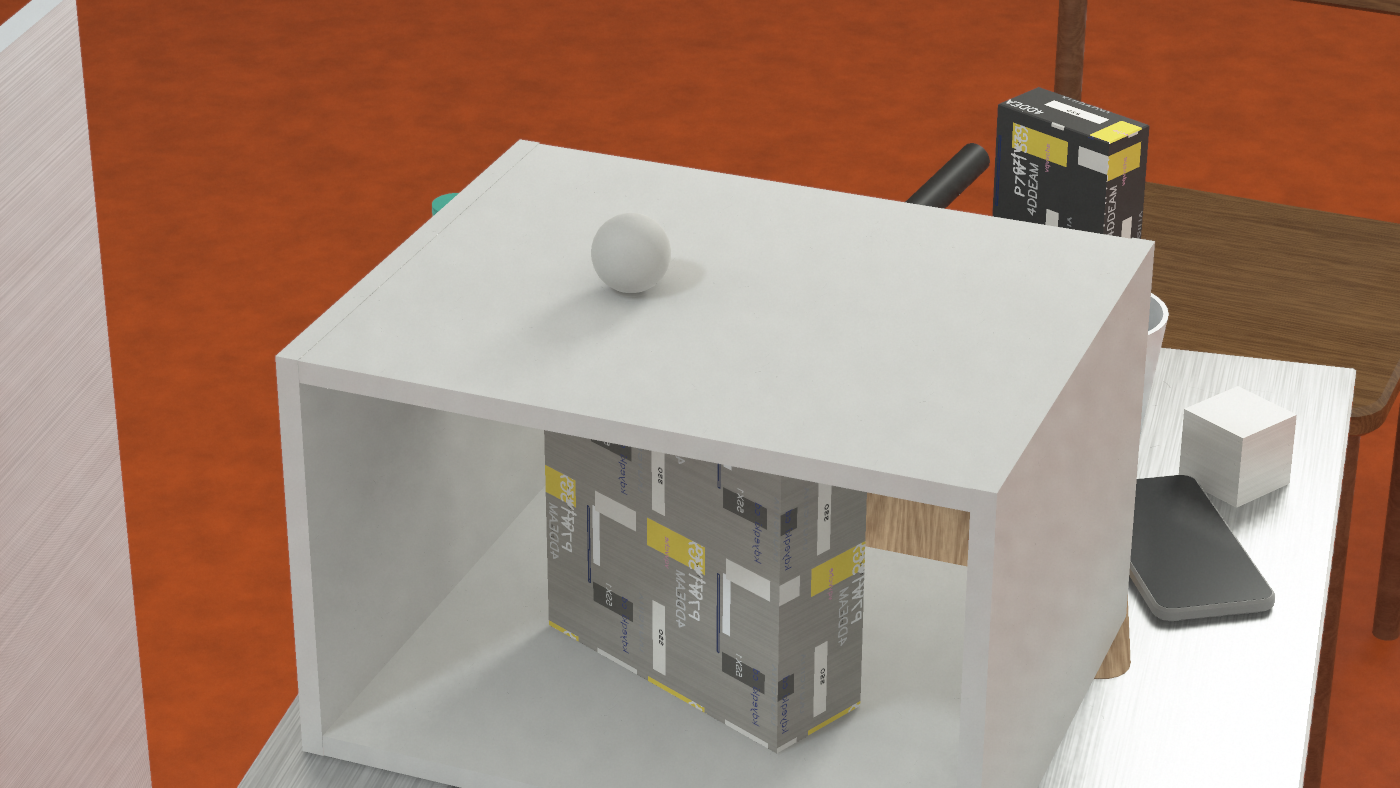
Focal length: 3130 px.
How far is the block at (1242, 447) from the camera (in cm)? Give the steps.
Actual span ≈ 6.5 cm
Edge pixels: (1181, 441), (1292, 452)
Span in pixels = √((1292 - 1181)² + (452 - 441)²) = 112 px
Depth = focal length · actual span / span in pixels = 3130 · 6.5 / 112 = 181.7 cm
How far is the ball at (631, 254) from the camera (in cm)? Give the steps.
Actual span ≈ 3.9 cm
Edge pixels: (631, 213), (631, 292)
Span in pixels = 292 - 213 = 79 px
Depth = focal length · actual span / span in pixels = 3130 · 3.9 / 79 = 154.5 cm
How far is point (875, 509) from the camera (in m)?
1.821
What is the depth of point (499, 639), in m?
1.673
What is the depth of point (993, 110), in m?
4.536
